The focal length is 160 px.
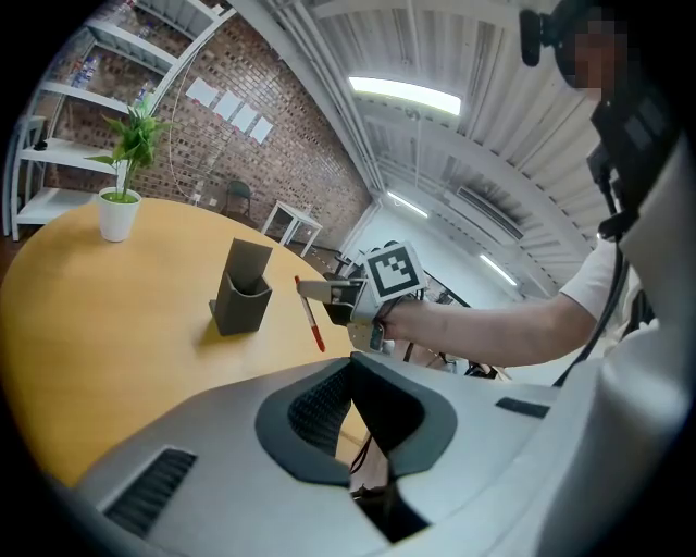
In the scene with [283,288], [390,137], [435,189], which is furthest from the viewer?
[435,189]

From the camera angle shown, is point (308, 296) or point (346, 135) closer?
point (308, 296)

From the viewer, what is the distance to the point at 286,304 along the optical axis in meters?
0.449

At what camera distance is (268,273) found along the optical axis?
20.33 inches

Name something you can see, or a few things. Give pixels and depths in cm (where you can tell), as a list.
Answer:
- marker (309, 316)
- holder (243, 300): 25.2 cm

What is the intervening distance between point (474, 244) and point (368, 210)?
10.954 feet

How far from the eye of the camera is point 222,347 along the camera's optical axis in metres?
0.226

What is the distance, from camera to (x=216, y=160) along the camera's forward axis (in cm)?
134.0

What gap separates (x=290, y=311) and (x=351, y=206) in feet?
15.316

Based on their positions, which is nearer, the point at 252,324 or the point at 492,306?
the point at 252,324

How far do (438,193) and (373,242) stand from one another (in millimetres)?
2284

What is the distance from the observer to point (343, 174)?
131.83 inches

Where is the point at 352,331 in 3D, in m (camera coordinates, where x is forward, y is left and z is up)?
(0.230, -0.006, -0.079)

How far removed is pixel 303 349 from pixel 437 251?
475.6 centimetres

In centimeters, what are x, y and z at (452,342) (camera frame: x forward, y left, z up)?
(19.3, -14.1, -8.9)

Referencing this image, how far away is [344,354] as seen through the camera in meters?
0.413

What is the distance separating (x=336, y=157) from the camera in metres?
2.834

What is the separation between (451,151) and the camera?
5.272ft
